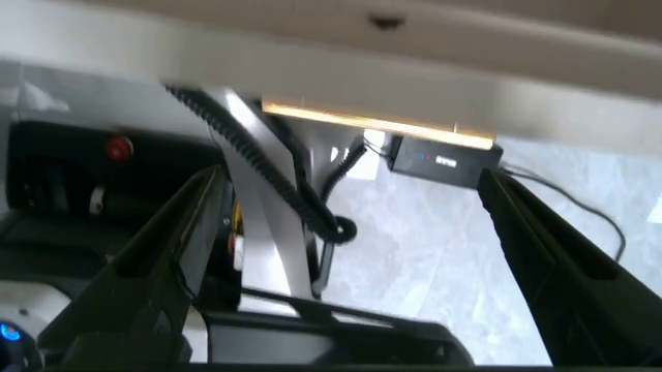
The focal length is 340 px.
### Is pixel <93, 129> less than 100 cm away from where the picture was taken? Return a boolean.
true

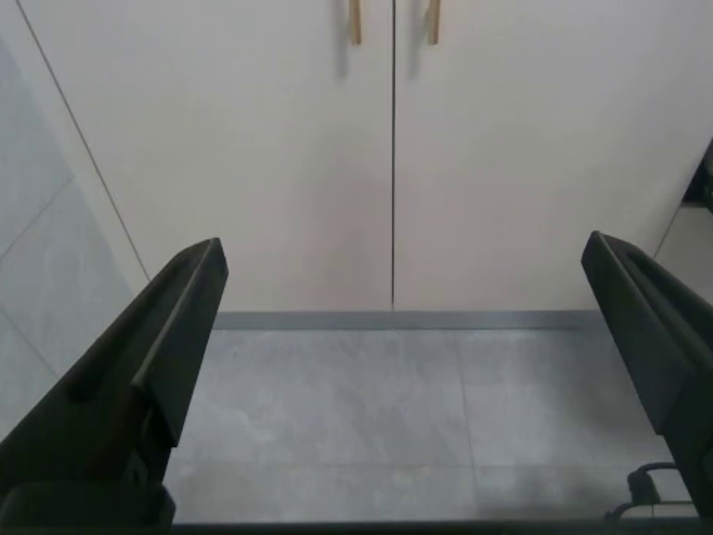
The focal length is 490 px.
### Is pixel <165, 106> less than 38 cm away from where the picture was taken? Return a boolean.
false

